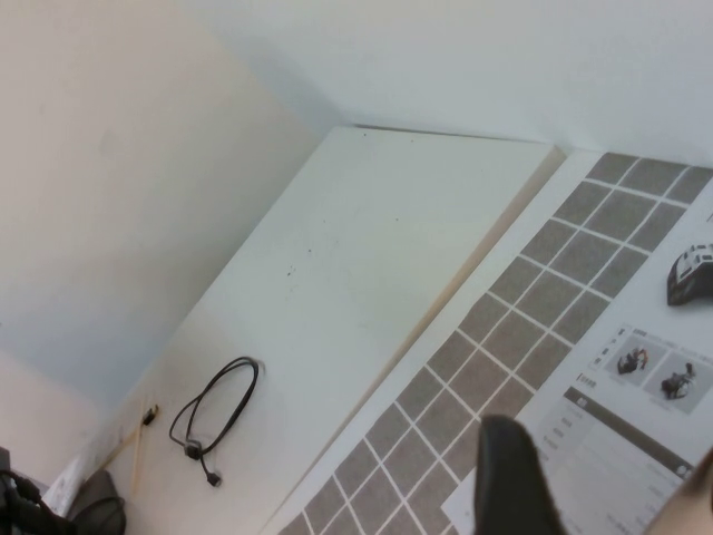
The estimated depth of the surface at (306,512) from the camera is 0.549 m.
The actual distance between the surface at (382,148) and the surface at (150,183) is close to 0.419 m.
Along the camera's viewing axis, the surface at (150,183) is 1.091 m out.
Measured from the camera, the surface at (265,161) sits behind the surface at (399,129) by 0.285 m.
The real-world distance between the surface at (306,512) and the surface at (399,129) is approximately 0.507 m.
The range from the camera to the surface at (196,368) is 0.916 m.
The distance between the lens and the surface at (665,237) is 0.433 m.
